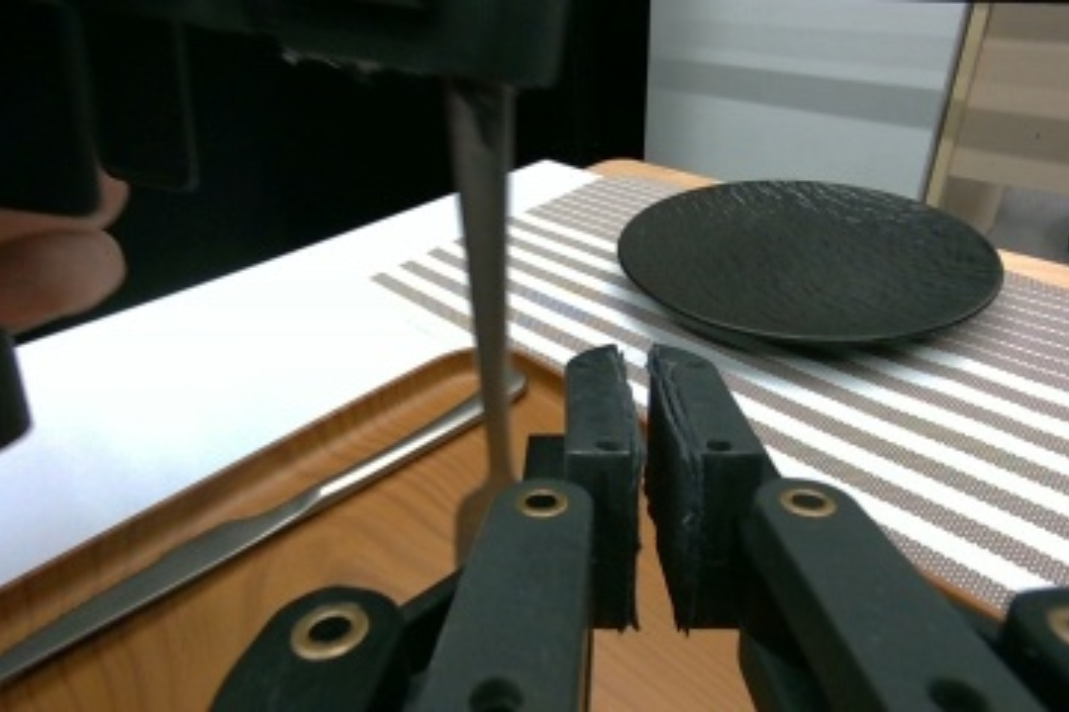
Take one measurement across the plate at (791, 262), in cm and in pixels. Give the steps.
Real size ≈ 19.9 cm
Edges: (622, 264), (999, 264)
Apparent size = 999 − 622 = 377 px
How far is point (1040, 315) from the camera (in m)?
0.333
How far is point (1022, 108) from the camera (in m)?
1.169
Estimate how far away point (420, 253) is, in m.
0.441
